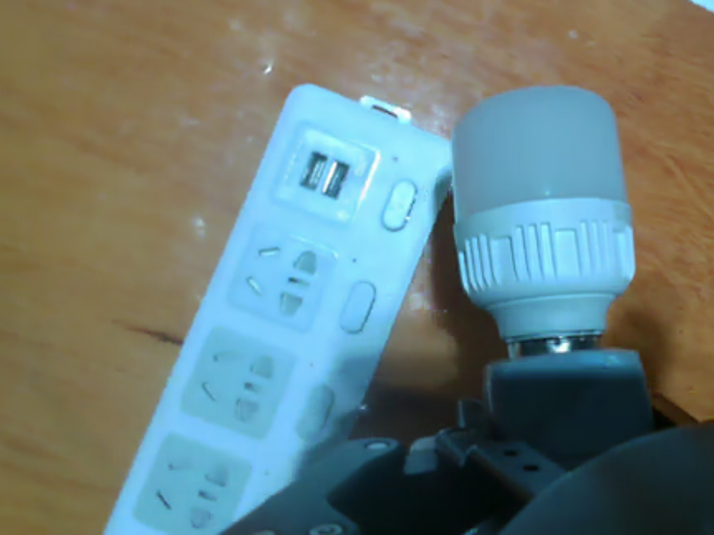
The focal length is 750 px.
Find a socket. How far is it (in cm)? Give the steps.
Pixel: (197, 477)
Edge pixels: (149, 474), (236, 509)
Apparent size = sqrt((236 - 149)^2 + (509 - 474)^2) = 94 px
Real size ≈ 3.4 cm
Depth = focal length * real size / apparent size = 750 * 3.4 / 94 = 27.1 cm
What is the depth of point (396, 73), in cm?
32.1
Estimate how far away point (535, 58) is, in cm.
32.4
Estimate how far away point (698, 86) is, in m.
0.327
